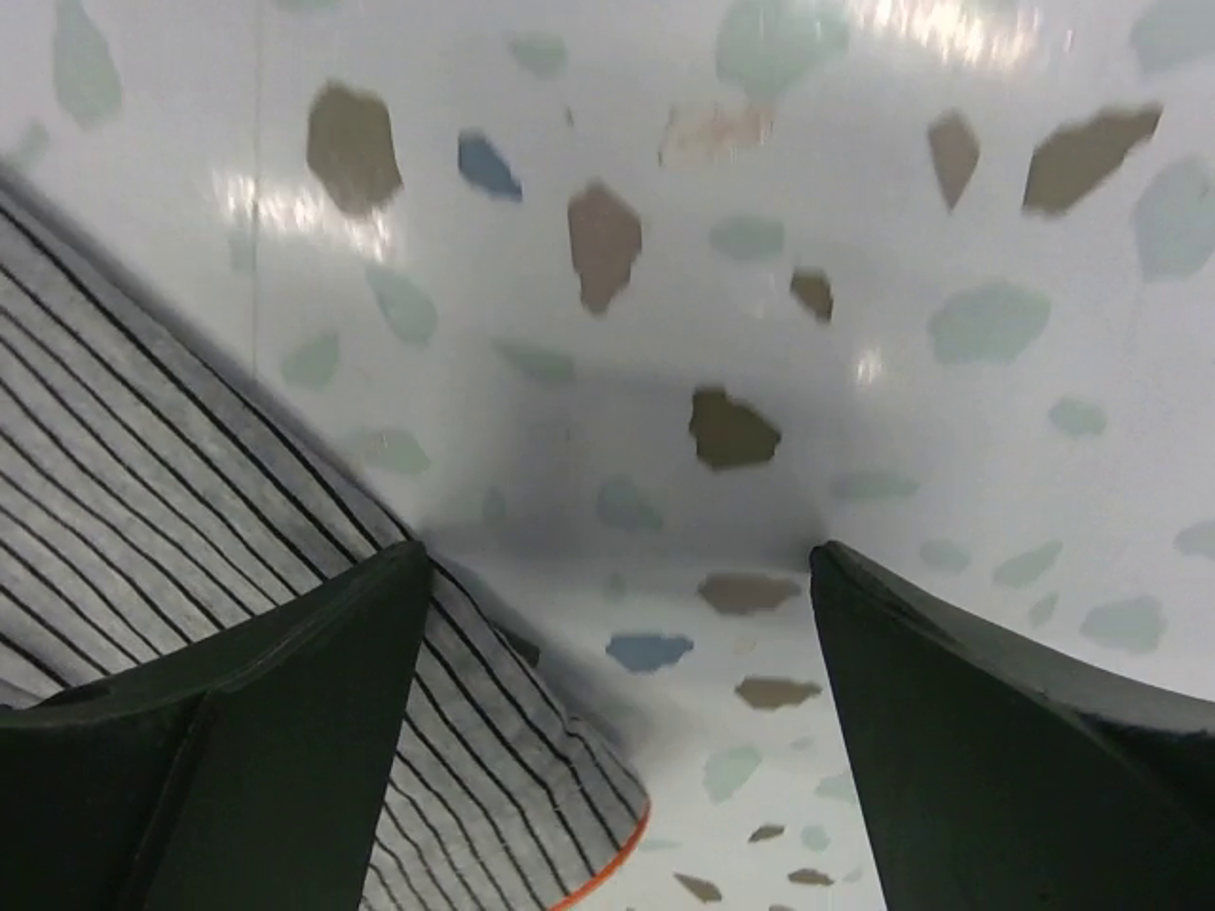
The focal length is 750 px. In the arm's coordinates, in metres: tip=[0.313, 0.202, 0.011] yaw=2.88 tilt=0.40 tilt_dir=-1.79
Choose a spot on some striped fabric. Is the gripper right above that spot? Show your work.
Striped fabric: at (166, 511)
Spot straight below the gripper: (615, 550)
Offset right in the image ≈ -0.089 m
Offset up in the image ≈ 0.009 m
Image right, in the arm's axes = (cos(yaw), sin(yaw)) = (cos(2.88), sin(2.88)) = (-0.966, 0.259)
Image up, in the arm's axes = (-sin(yaw), cos(yaw)) = (-0.259, -0.966)
Move = offset right × image right + offset up × image up = -0.089 × (-0.966, 0.259) + 0.009 × (-0.259, -0.966) = (0.084, -0.032) m
Target = tip + move = (0.313, 0.202) + (0.084, -0.032) = (0.397, 0.170) m
Length of the move = √(0.084² + (-0.032)²) = 0.090 m
Lined up (within 0.02 m)? 0.090 ≥ 0.02, so no
